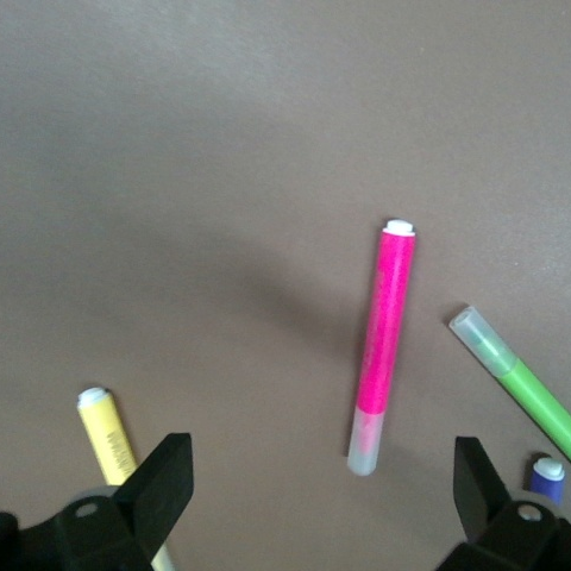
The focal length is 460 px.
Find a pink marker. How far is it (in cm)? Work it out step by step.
Location: (384, 345)
Edges: (361, 475), (400, 220)
Span in pixels = sqrt((400 - 361)^2 + (475 - 220)^2) = 258 px
Real span: about 13.4 cm
Depth = focal length * real span / span in pixels = 460 * 13.4 / 258 = 23.9 cm
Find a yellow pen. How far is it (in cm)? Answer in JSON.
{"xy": [112, 437], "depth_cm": 24.8}
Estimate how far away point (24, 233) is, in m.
0.237
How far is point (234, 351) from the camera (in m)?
0.241
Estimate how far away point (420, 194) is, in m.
0.219
